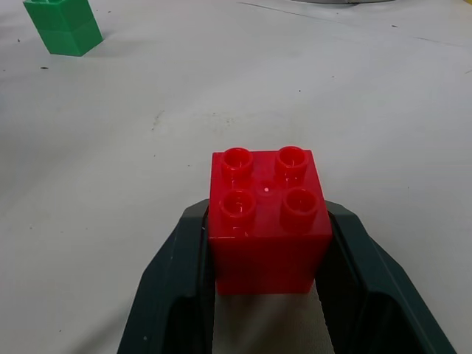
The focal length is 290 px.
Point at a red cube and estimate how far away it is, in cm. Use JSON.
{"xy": [269, 225], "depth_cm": 7.1}
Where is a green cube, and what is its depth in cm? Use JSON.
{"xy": [64, 22], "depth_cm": 21.2}
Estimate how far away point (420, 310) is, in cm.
5.7
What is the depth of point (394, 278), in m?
0.061
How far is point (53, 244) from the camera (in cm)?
11.2
